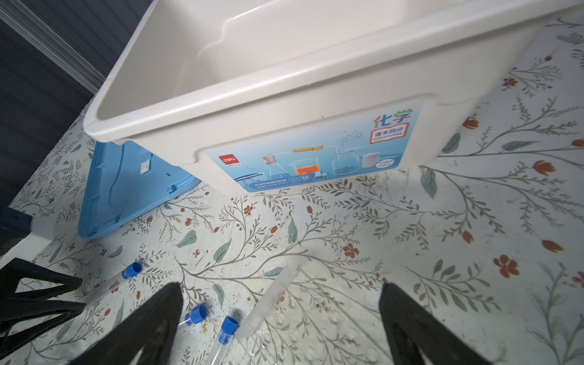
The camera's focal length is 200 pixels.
> x, y, z in centimetres of the test tube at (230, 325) relative to the camera (x right, y down, z forward)?
(-5.3, 14.3, 21.2)
> Give me the signed offset of the blue plastic lid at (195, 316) from the camera along each of the axes x right, y down, z forward, in centimetres.
(-9.4, 14.3, 22.5)
